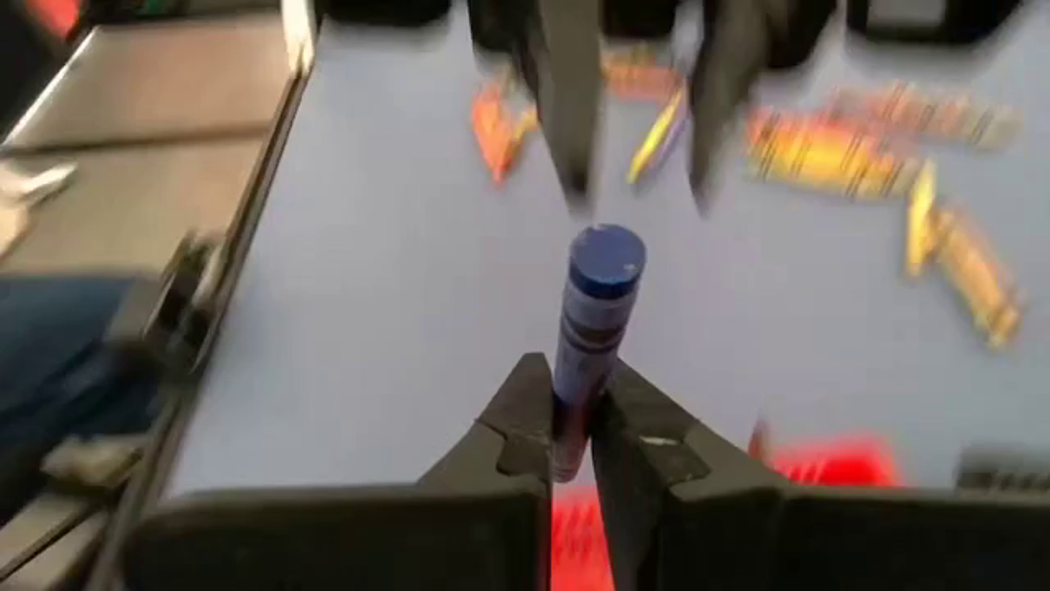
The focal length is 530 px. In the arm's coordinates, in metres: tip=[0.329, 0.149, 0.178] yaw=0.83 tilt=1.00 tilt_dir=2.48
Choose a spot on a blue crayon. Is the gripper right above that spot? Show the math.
Blue crayon: pixel (586, 335)
Going straight down, the gripper lands at: (589, 551)
Gap right in the picture ~ 0.003 m
Gap up in the picture ~ -0.012 m, ignoring height (the point only appears above the landing spot because of the viewpoint)
Picture right, in the arm's axes = (cos(yaw), sin(yaw)) = (cos(0.83), sin(0.83)) = (0.675, 0.738)
Picture up, in the arm's axes = (-sin(yaw), cos(yaw)) = (-0.738, 0.675)
Move = gap right * picture right + gap up * picture up = 0.003 * (0.675, 0.738) + (-0.012) * (-0.738, 0.675) = (0.011, -0.006) m
New position = tip + move = (0.329, 0.149) + (0.011, -0.006) = (0.340, 0.143) m
Length of the move = sqrt(0.011**2 + (-0.006)**2) = 0.013 m
Lined up (within 0.02 m)? 0.013 < 0.02, so yes
